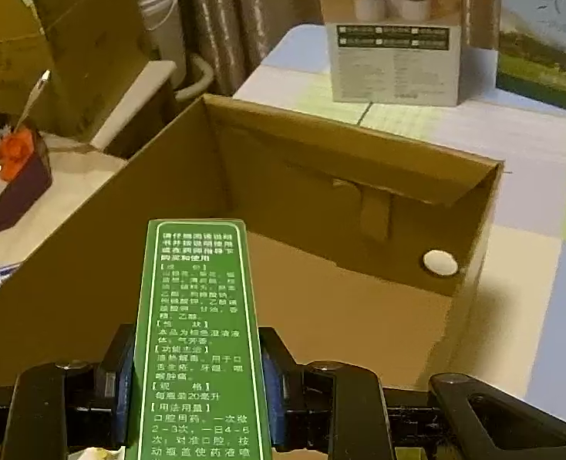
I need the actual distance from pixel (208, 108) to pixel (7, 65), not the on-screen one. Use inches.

33.1 inches

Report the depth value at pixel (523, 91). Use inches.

22.2 inches

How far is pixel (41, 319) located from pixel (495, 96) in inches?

19.3 inches

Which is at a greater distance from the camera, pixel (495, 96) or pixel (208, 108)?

pixel (495, 96)

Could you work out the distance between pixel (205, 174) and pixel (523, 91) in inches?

14.1 inches

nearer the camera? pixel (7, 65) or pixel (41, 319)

pixel (41, 319)

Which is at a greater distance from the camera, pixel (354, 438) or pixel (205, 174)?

pixel (205, 174)

